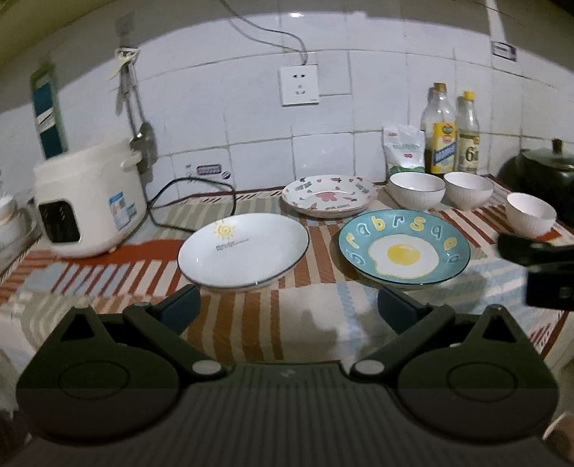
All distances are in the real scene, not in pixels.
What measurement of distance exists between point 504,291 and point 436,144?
16.57 inches

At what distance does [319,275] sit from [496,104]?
0.75m

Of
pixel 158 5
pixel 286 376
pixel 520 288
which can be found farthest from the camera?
pixel 158 5

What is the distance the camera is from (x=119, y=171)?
47.3 cm

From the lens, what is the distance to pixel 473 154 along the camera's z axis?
1.933ft

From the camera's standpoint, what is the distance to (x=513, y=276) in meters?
0.31

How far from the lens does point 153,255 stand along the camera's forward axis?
46.5cm

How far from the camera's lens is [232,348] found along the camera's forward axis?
11.79 inches

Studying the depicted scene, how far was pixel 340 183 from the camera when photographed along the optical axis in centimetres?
63.7

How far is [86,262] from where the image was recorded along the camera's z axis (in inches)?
17.99

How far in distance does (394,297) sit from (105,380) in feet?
0.38

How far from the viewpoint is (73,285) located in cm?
39.1

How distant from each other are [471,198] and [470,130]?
0.820ft

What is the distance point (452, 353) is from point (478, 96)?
831 millimetres

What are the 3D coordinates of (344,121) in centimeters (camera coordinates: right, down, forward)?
(13.8, -26.6, 61.9)

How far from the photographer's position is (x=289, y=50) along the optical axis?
0.53 m

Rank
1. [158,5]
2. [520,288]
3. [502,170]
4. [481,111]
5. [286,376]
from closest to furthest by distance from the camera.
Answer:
1. [286,376]
2. [520,288]
3. [158,5]
4. [481,111]
5. [502,170]

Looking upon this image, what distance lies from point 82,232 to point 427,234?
0.61 meters

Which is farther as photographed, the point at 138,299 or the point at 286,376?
the point at 138,299

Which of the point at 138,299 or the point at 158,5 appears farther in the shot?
the point at 158,5

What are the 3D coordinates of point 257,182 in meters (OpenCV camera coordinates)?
(-0.073, -0.127, 0.683)

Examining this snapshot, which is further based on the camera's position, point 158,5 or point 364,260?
point 158,5

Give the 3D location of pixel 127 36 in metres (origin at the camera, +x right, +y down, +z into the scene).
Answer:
(-0.393, -0.478, 0.468)
